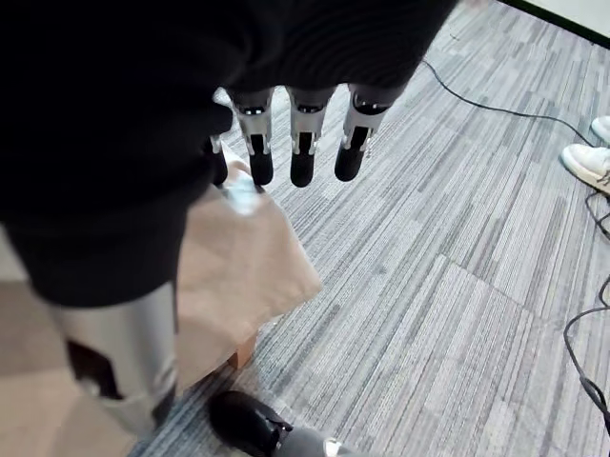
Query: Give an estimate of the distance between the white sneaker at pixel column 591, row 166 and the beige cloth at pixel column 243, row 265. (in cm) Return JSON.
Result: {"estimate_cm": 67.8}
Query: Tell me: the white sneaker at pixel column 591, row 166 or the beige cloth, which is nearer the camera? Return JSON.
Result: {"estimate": "white sneaker"}
